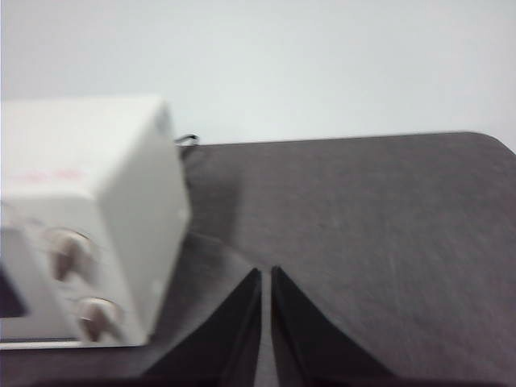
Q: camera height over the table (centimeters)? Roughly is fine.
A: 33 centimetres
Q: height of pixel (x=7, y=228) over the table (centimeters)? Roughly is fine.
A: 17 centimetres
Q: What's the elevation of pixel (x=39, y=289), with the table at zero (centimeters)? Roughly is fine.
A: 11 centimetres
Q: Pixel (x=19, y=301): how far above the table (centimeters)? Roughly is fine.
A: 9 centimetres
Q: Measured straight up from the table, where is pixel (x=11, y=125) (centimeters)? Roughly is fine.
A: 20 centimetres
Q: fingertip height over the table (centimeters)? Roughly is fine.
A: 24 centimetres
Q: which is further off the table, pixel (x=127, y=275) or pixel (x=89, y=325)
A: pixel (x=127, y=275)
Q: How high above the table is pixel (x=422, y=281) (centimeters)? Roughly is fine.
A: 0 centimetres
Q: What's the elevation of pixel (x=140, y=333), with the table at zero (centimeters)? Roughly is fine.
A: 5 centimetres
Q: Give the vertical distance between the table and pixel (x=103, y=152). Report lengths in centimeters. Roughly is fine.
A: 20 centimetres
